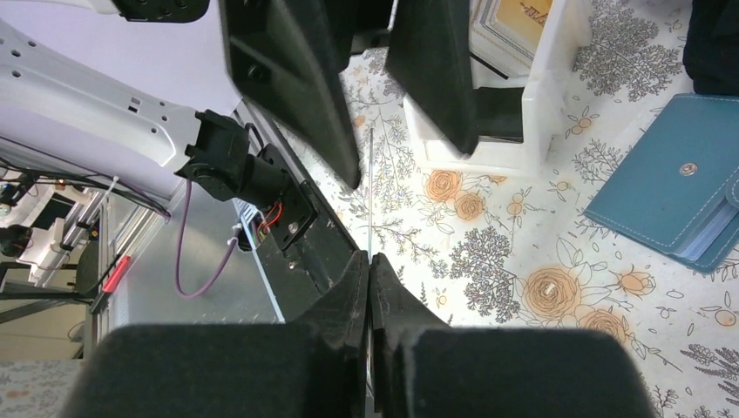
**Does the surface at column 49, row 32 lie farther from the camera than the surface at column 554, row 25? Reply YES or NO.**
YES

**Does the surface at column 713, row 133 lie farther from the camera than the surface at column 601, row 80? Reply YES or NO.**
NO

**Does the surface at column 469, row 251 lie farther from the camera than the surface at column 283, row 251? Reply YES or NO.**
NO

